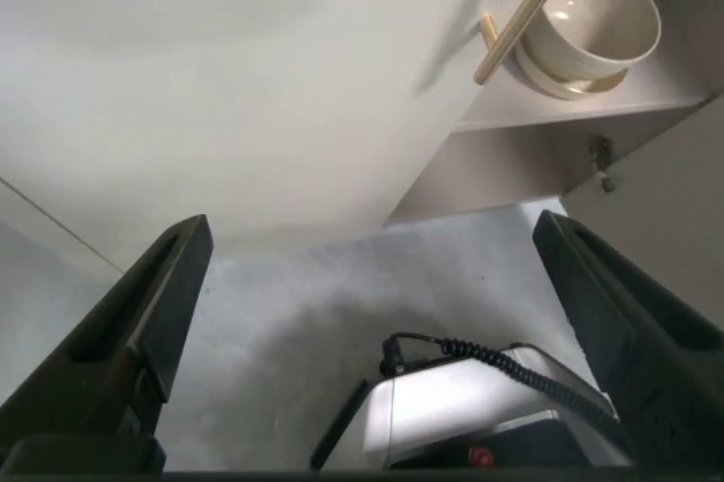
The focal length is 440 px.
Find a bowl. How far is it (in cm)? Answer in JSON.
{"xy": [593, 35], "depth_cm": 51.2}
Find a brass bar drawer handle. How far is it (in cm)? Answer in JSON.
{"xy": [500, 42], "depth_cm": 26.6}
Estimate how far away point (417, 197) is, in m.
0.734
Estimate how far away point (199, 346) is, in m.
0.719
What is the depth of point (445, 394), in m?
0.537
